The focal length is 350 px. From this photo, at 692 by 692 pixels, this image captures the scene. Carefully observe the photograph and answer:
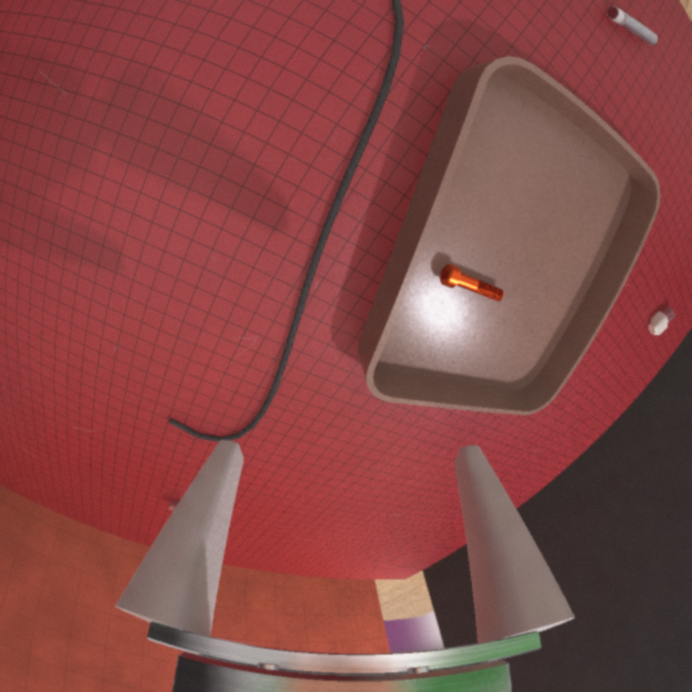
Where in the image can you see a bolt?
[455,277]

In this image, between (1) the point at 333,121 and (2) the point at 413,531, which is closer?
(1) the point at 333,121

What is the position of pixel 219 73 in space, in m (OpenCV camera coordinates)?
(-0.056, -0.121, 0.113)

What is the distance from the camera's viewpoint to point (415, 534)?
15.00 inches

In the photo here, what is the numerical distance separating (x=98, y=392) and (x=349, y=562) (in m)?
0.382

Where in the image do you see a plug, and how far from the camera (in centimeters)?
(660,320), 22.6 centimeters

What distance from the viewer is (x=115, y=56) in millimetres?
94

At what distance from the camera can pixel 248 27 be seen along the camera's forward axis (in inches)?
4.01

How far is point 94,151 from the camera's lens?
0.119 m

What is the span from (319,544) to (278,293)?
31.6 centimetres

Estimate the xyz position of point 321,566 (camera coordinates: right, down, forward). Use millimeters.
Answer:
(-33, 302, 406)

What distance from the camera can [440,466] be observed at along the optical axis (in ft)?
0.971

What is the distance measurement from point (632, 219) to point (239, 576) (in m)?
0.653

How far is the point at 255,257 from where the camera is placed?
6.56 inches

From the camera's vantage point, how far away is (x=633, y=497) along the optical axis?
0.301m

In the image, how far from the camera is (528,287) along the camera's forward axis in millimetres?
196

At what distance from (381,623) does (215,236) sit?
0.676 m

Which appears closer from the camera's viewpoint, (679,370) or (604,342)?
(604,342)

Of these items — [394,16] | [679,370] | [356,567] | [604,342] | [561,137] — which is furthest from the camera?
[356,567]

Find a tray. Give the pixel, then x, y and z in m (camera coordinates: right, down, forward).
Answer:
(513, 232), at (0.096, -0.065, 0.174)
